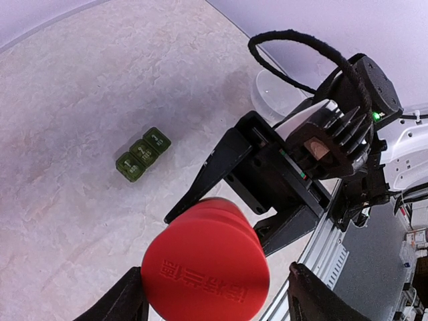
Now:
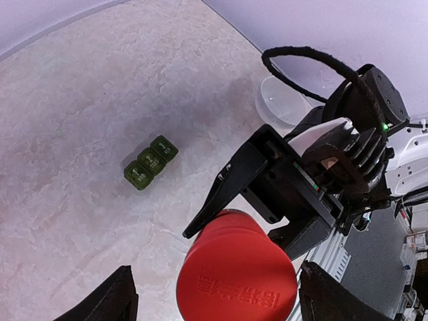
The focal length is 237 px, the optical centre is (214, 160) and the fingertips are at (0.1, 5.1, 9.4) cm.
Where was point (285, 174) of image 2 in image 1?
[270, 161]
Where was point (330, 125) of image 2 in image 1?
[315, 107]
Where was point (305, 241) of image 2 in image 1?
[291, 230]
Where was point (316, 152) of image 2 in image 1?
[298, 133]
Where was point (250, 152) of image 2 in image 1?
[234, 138]
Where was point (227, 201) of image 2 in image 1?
[209, 186]
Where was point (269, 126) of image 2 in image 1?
[256, 113]
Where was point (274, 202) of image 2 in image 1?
[261, 192]
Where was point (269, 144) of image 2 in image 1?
[254, 130]
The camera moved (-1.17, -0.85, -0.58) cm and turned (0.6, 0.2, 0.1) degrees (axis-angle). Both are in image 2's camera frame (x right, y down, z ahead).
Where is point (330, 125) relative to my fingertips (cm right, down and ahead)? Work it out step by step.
Match in image 1: (315, 107)
Lens distortion: large, but it mostly cancels out here
Corrected for the turn = (315, 107) rotated by (-0.6, -0.2, -0.1) degrees = (314, 110)
Parallax in x = 314 − 330 = -16 px
Pixels from centre = 314 − 214 = 100 px
Depth = (focal length × move right − pixels from centre × move ahead) / parallax = (237 × (-1.17) − 100 × (-0.58)) / (-16) = (-277.29 − (-58)) / (-16) = -219.29 / (-16) = 13.7 cm
Right of the camera ≈ 7.4 cm
Down from the camera ≈ -2.3 cm
Offset = (right, down, depth) − fingertips = (7.4, -2.3, 13.7) − (0.1, 5.1, 9.4) = (7.3, -7.4, 4.3) cm
If I closed now, would that point be between the fingertips? no
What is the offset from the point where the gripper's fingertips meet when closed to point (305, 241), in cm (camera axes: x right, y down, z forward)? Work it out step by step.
Match in image 1: (291, 230)
Lens distortion: too large to triangulate
Estimated depth ≈ 15.6 cm
Right of the camera ≈ 6.5 cm
Down from the camera ≈ 5.8 cm
Offset = (right, down, depth) − fingertips = (6.5, 5.8, 15.6) − (0.1, 5.1, 9.4) = (6.4, 0.7, 6.2) cm
If I closed now, would that point be between the fingertips? no
